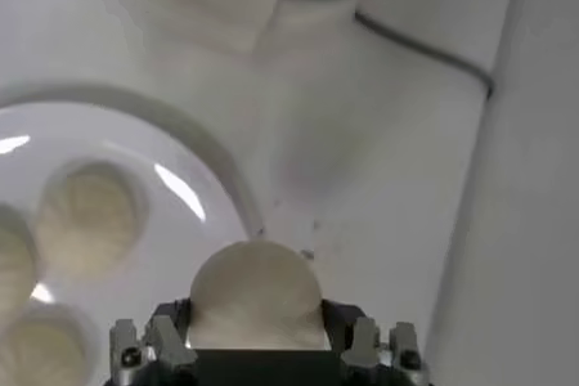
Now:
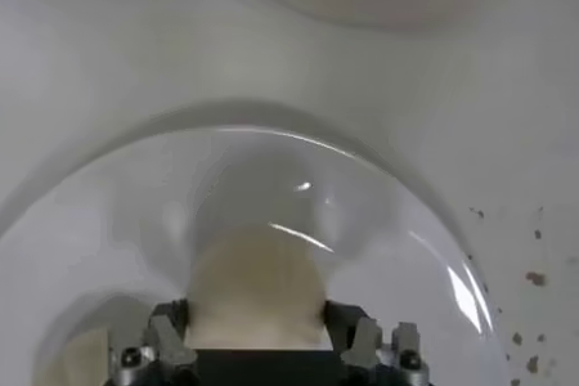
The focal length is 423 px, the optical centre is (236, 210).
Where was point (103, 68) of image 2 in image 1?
[18, 68]
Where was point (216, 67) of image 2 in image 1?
[96, 87]
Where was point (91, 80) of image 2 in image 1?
[8, 74]
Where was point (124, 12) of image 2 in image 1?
[42, 34]
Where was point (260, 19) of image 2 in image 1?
[135, 63]
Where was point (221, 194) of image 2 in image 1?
[74, 170]
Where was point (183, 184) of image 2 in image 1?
[49, 158]
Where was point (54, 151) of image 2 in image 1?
out of view
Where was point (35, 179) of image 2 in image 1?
out of view
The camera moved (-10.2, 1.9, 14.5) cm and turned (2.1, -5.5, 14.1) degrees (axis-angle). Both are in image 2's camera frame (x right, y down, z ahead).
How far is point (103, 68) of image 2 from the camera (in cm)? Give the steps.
In image 1: (18, 68)
Lens distortion: small
Corrected for the turn = (18, 68) rotated by (-2.1, 5.5, -14.1) degrees = (44, 140)
Parallax in y = 140 - 68 = 72 px
Pixels from centre = 140 - 210 = -70 px
Depth = (focal length * move down - pixels from centre * move ahead) / parallax = (423 * 1.9 - (-70) * 14.5) / 72 = (803.7 - (-1015)) / 72 = 1818.7 / 72 = 25.3 cm
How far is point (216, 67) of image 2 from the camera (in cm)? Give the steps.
In image 1: (96, 87)
Lens distortion: small
Corrected for the turn = (96, 87) rotated by (-2.1, 5.5, -14.1) degrees = (118, 138)
Parallax in x = 118 - 216 = -98 px
Pixels from centre = 118 - 236 = -118 px
Depth = (focal length * move right - pixels from centre * move ahead) / parallax = (423 * (-10.2) - (-118) * 14.5) / (-98) = (-4314.6 - (-1711)) / (-98) = -2603.6 / (-98) = 26.6 cm
